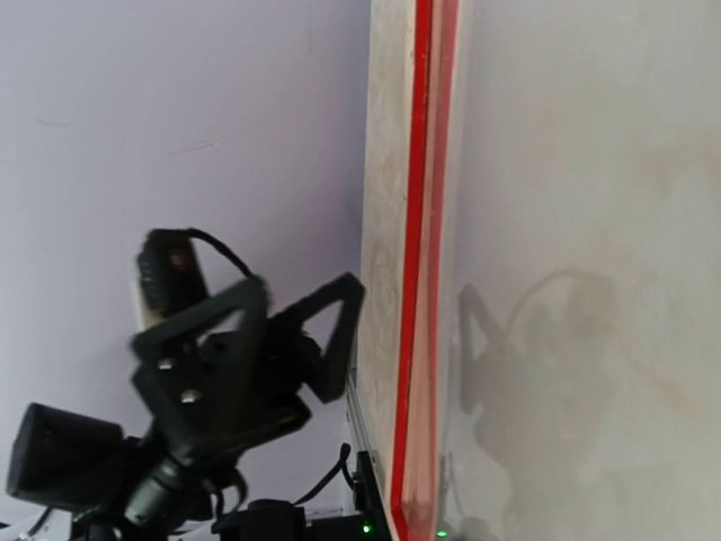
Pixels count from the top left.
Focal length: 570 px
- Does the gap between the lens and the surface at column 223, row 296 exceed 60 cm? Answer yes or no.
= No.
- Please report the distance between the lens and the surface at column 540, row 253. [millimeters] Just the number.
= 202
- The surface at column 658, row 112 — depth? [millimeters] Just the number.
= 131
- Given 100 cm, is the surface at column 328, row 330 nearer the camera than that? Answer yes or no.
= Yes.
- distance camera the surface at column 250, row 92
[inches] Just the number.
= 20.2
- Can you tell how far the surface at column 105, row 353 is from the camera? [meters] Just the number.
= 0.623
